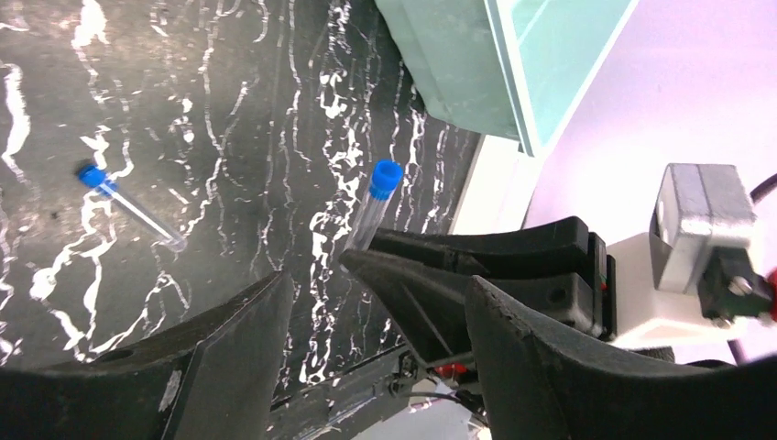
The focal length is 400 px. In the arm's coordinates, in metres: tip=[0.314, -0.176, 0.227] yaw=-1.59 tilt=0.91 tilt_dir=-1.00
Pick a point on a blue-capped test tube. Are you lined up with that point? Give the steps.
Blue-capped test tube: at (93, 178)
Where the gripper would land if it went straight down: (162, 165)
Offset right in the picture ≈ -0.045 m
Offset up in the picture ≈ 0.003 m
Picture right, in the arm's axes = (cos(yaw), sin(yaw)) = (cos(-1.59), sin(-1.59)) = (-0.019, -1.000)
Picture up, in the arm's axes = (-sin(yaw), cos(yaw)) = (1.000, -0.019)
Move = offset right × picture right + offset up × picture up = -0.045 × (-0.019, -1.000) + 0.003 × (1.000, -0.019) = (0.004, 0.045) m
Goal = tip + move = (0.314, -0.176) + (0.004, 0.045) = (0.318, -0.131) m
Distance to move = √(0.004² + 0.045²) = 0.045 m
Lined up (within 0.02 m)? 0.045 ≥ 0.02, so no
